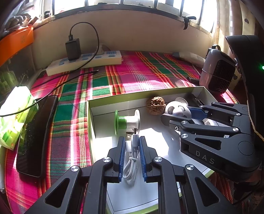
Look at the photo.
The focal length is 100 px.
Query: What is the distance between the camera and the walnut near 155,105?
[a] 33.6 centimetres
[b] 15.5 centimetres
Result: [b] 15.5 centimetres
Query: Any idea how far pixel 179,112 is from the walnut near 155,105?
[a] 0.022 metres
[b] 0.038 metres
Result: [b] 0.038 metres
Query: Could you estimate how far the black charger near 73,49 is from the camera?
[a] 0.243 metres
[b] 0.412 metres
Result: [a] 0.243 metres
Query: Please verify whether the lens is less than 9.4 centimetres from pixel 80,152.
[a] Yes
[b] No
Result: [b] No
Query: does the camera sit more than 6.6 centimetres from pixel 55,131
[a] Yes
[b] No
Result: [a] Yes
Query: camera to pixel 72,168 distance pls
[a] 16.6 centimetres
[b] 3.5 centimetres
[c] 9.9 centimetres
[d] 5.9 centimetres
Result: [d] 5.9 centimetres
